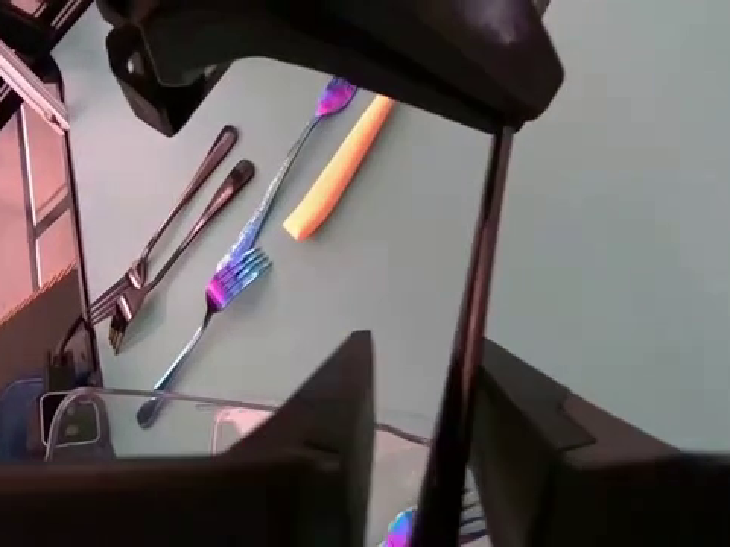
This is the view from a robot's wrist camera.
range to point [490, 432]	8.1 centimeters
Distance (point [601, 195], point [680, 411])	10.1 centimeters
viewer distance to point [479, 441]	8.6 centimeters
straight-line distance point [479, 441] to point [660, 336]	16.7 centimeters
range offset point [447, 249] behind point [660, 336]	6.0 centimeters
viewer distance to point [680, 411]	20.6 centimeters
